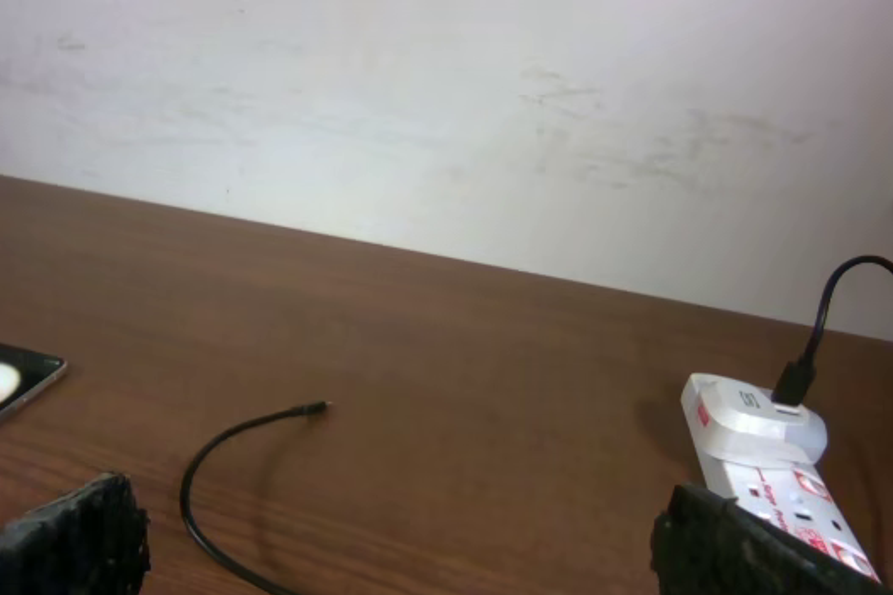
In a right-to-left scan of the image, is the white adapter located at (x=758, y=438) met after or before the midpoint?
Before.
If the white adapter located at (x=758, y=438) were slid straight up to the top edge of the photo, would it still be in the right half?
Yes.
